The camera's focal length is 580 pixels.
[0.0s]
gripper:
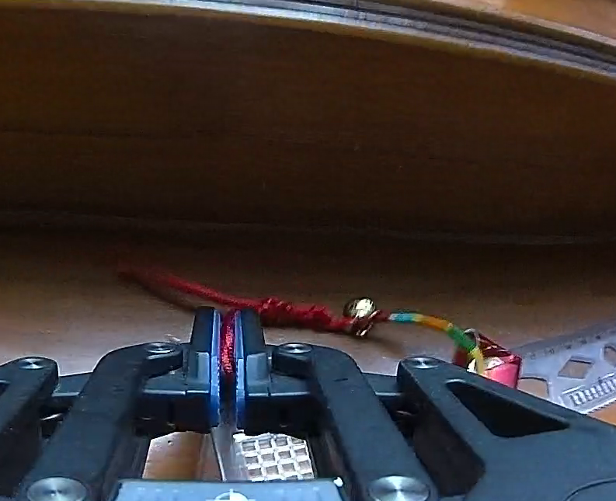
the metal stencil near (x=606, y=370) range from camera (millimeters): 223
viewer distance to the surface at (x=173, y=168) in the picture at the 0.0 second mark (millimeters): 224
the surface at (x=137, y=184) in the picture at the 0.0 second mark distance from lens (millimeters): 226
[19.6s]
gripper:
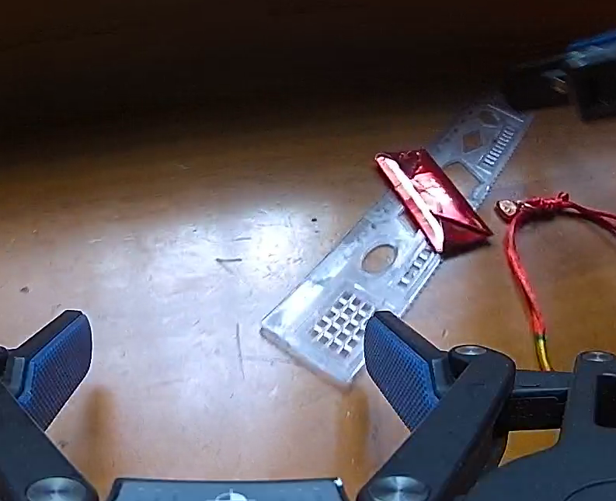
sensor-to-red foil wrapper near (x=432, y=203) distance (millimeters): 229
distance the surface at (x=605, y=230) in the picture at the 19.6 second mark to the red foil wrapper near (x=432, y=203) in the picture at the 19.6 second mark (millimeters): 84
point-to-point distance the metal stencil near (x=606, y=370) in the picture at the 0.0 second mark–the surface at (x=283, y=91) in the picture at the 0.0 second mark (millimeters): 176
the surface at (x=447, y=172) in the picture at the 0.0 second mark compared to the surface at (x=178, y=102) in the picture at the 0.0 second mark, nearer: surface at (x=178, y=102) in the picture at the 0.0 second mark
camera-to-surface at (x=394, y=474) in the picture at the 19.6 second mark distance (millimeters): 67
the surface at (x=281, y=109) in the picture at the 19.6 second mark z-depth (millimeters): 266
